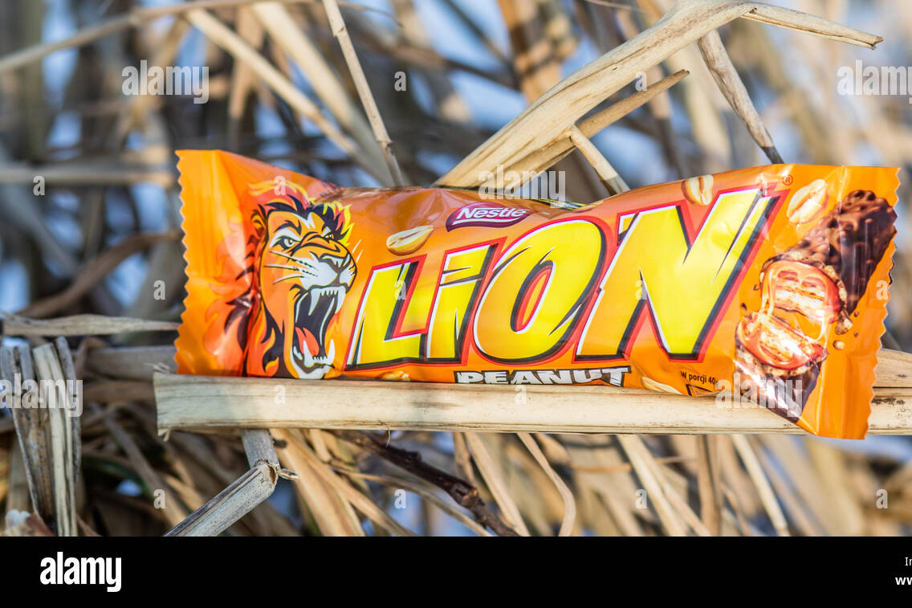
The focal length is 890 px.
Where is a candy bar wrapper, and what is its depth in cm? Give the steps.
Position in the image: (547, 282)
Endpoints: (187, 271), (886, 298)
Span in pixels = sqrt((886 - 187)^2 + (298 - 271)^2) = 700 px
Actual span ≈ 15.0 cm
Distance = focal length * actual span / span in pixels = 890 * 15.0 / 700 = 19.1 cm
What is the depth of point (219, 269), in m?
0.208
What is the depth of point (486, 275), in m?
0.193
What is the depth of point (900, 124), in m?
0.259
